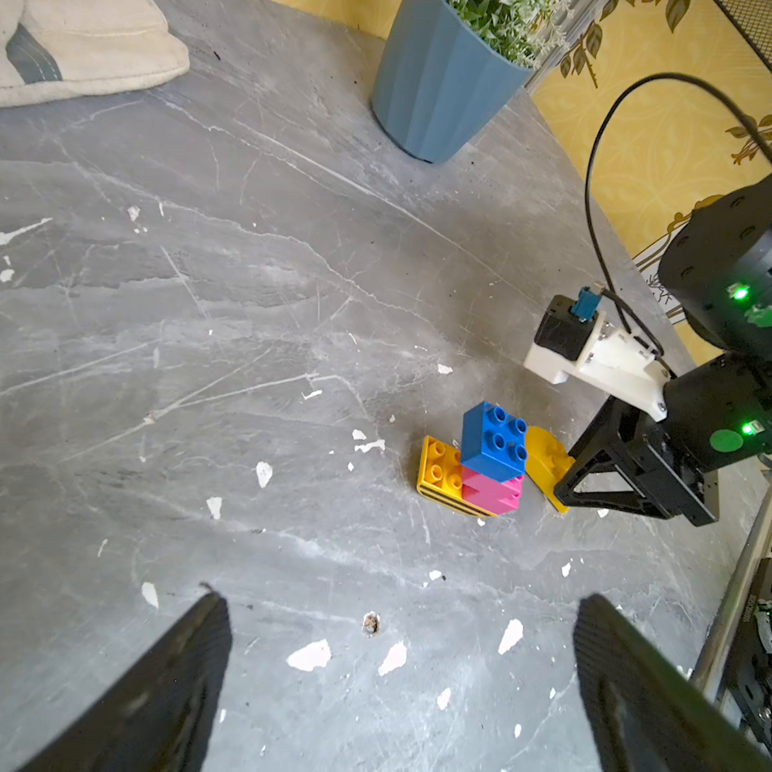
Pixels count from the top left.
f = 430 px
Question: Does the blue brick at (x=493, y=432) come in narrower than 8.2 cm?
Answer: Yes.

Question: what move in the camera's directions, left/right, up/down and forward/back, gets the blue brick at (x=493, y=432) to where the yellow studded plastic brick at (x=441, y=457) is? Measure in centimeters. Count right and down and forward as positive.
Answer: -2.3, 2.1, 5.0

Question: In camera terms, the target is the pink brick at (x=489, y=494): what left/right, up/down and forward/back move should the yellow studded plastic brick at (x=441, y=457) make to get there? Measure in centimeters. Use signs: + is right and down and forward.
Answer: 2.8, 1.9, -1.7

